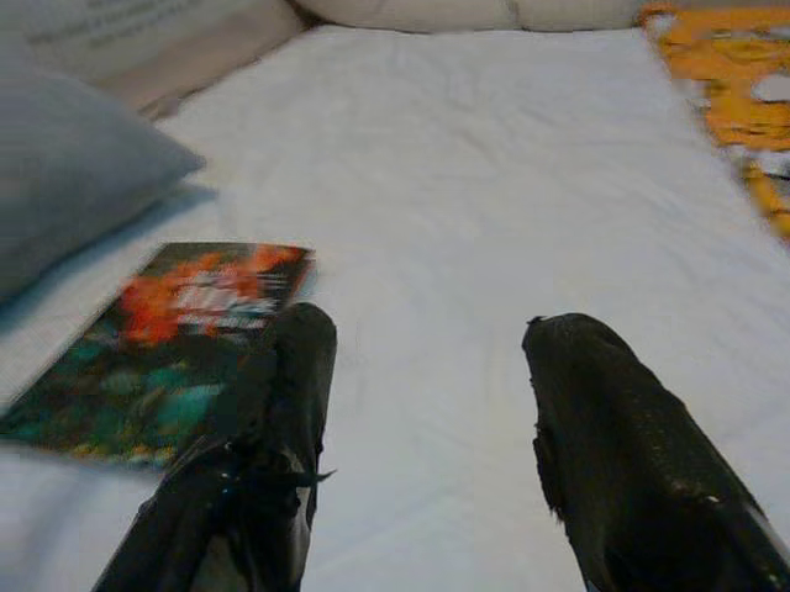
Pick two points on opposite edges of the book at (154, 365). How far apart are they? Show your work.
True size ≈ 19.9 cm
Edges: (69, 456), (269, 244)
Size in the image = sqrt((269 - 69)^2 + (456 - 244)^2) = 291 px
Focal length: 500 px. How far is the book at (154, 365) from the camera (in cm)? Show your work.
Depth = focal length * true size / size in the image = 500 * 19.9 / 291 = 34.2 cm
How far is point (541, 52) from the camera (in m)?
0.870
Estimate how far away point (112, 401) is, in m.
0.309
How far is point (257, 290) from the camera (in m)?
0.374
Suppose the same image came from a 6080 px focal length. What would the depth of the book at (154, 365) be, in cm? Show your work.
Depth = focal length * true size / size in the image = 6080 * 19.9 / 291 = 415.8 cm
